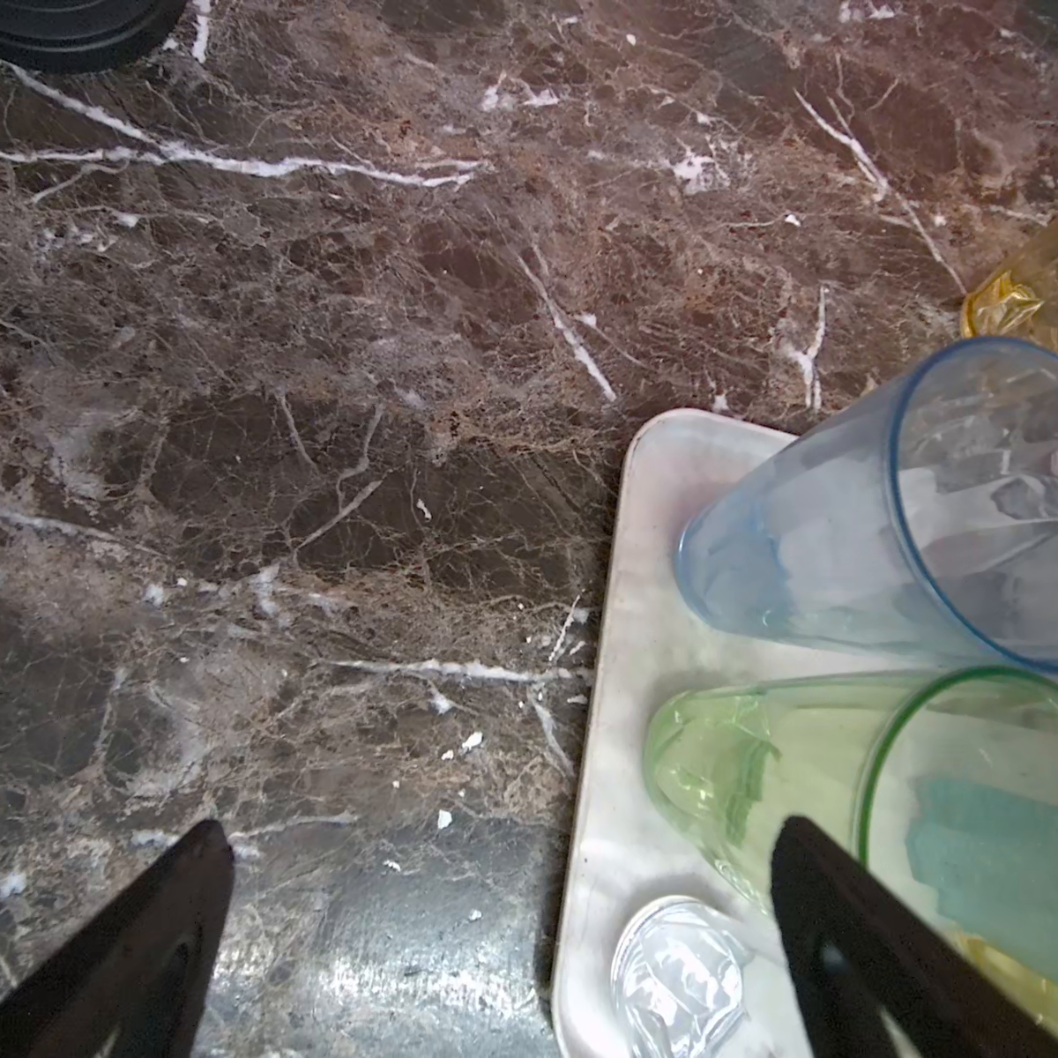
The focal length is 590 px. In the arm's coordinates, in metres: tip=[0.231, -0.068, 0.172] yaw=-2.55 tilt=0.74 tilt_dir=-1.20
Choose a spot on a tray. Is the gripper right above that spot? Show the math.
Tray: at (692, 453)
Where the gripper would land: (422, 739)
Error right in the image ≈ 0.127 m
Error up in the image ≈ 0.123 m
Image right, in the arm's axes = (cos(yaw), sin(yaw)) = (cos(-2.55), sin(-2.55)) = (-0.830, -0.558)
Image up, in the arm's axes = (-sin(yaw), cos(yaw)) = (0.558, -0.830)
Move = error right × image right + error up × image up = 0.127 × (-0.830, -0.558) + 0.123 × (0.558, -0.830) = (-0.037, -0.173) m
Goal = tip + move = (0.231, -0.068) + (-0.037, -0.173) = (0.194, -0.241) m
Length of the move = √((-0.037)² + (-0.173)²) = 0.177 m
Lined up (within 0.02 m)? 0.177 ≥ 0.02, so no
